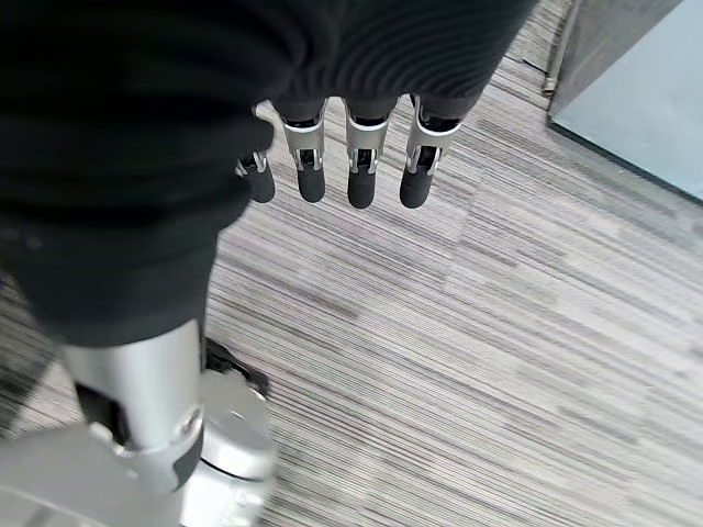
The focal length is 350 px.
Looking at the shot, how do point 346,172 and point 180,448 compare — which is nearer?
point 180,448

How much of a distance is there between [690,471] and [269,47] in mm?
962

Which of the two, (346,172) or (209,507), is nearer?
(209,507)

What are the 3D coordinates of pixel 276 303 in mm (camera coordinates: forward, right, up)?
(576, -100, -41)

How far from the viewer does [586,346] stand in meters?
0.651

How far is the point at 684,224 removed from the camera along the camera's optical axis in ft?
2.465

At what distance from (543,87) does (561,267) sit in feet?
1.384

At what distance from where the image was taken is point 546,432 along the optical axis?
60.0 centimetres

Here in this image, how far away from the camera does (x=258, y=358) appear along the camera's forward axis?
55.1 centimetres

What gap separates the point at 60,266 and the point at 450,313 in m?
0.625

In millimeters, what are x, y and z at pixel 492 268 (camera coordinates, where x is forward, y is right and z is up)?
(658, 300, 21)

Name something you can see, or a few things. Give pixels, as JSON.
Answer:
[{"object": "floor", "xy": [494, 362]}]

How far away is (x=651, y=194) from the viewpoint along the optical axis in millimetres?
755

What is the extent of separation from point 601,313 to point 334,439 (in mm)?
568

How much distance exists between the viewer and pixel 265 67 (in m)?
0.061

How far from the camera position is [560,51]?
30.24 inches

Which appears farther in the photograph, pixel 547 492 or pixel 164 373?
pixel 547 492

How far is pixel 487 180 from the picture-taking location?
700 mm
